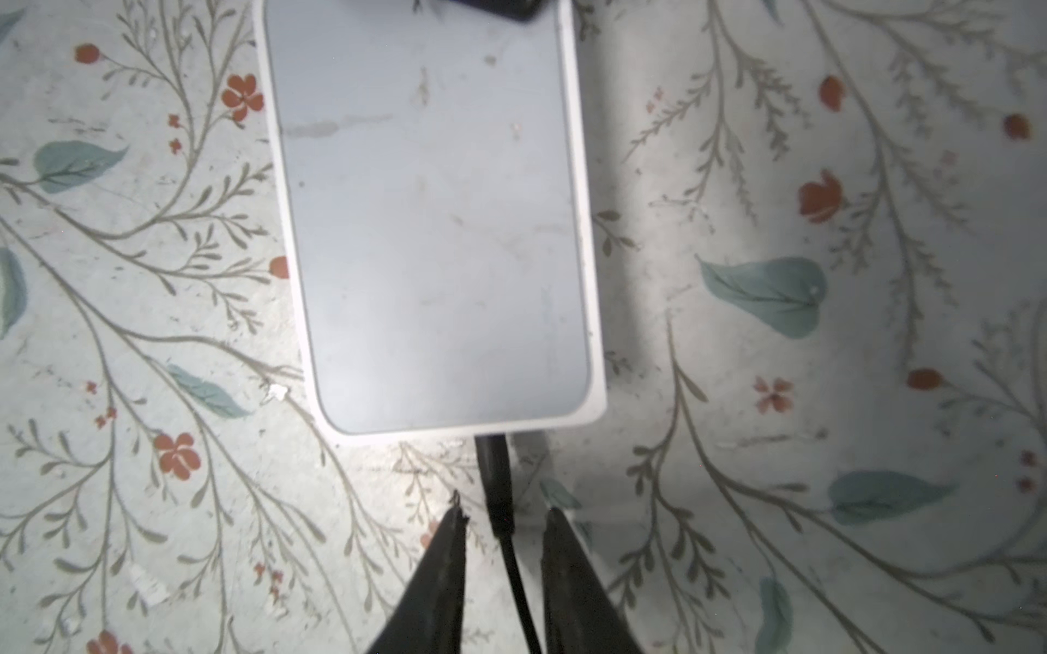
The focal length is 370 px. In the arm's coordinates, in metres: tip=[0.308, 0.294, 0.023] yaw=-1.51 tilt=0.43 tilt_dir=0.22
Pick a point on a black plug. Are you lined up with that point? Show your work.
Black plug: at (491, 464)
Going straight down, the gripper lands at: (501, 518)
Gap right in the picture ≈ -0.003 m
Gap up in the picture ≈ 0.015 m
Picture right, in the arm's axes = (cos(yaw), sin(yaw)) = (cos(-1.51), sin(-1.51)) = (0.061, -0.998)
Picture up, in the arm's axes = (-sin(yaw), cos(yaw)) = (0.998, 0.061)
Move = gap right * picture right + gap up * picture up = -0.003 * (0.061, -0.998) + 0.015 * (0.998, 0.061) = (0.015, 0.004) m
Goal = tip + move = (0.308, 0.294) + (0.015, 0.004) = (0.323, 0.298) m
Length of the move = sqrt(0.015^2 + 0.004^2) = 0.016 m
Lined up (within 0.02 m)? 0.016 < 0.02, so yes
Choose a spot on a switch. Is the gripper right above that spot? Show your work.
Switch: at (431, 225)
Going straight down, the gripper lands at: (501, 518)
Gap right in the picture ≈ -0.016 m
Gap up in the picture ≈ 0.071 m
Picture right, in the arm's axes = (cos(yaw), sin(yaw)) = (cos(-1.51), sin(-1.51)) = (0.061, -0.998)
Picture up, in the arm's axes = (-sin(yaw), cos(yaw)) = (0.998, 0.061)
Move = gap right * picture right + gap up * picture up = -0.016 * (0.061, -0.998) + 0.071 * (0.998, 0.061) = (0.070, 0.020) m
Goal = tip + move = (0.308, 0.294) + (0.070, 0.020) = (0.378, 0.314) m
Length of the move = sqrt(0.070^2 + 0.020^2) = 0.073 m
Lined up (within 0.02 m)? 0.073 >= 0.02, so no
